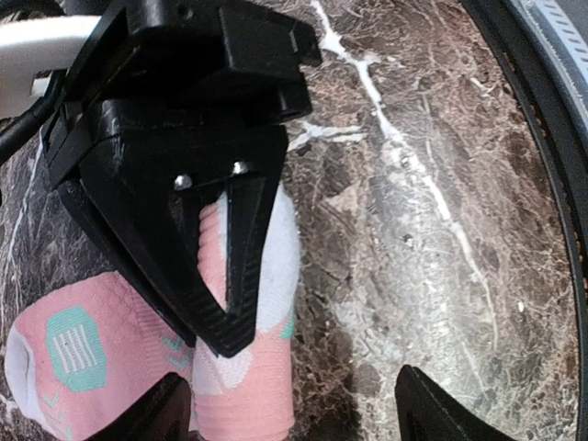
Before grasping the pink sock at (243, 390), does the gripper need to go left? (Y/N)
=> Y
